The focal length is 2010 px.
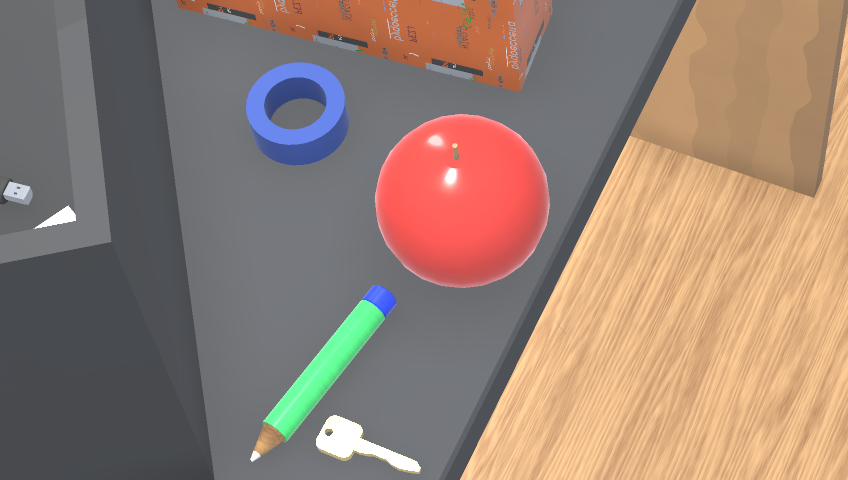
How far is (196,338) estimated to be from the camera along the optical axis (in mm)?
976

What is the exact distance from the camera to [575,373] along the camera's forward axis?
5.655ft

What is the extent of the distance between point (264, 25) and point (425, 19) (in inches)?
4.05

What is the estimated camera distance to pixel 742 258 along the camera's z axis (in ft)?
5.797

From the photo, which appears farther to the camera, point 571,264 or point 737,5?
point 571,264

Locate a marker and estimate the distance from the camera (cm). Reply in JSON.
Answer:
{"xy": [324, 369], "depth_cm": 94.6}

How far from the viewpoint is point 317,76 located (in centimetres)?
102.6

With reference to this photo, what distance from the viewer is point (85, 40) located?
79.7 cm

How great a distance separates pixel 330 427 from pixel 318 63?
8.37 inches

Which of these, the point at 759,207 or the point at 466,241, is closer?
the point at 466,241

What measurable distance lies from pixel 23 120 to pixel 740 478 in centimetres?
81.5

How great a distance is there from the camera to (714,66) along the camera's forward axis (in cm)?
169.3

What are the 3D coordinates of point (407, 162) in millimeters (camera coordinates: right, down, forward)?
(-8, -36, 933)

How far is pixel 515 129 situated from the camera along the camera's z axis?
102.2 centimetres

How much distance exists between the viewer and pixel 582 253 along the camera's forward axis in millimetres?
1783

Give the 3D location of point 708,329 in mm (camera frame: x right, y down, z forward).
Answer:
(245, 77, 1734)

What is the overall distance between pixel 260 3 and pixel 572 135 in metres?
0.177
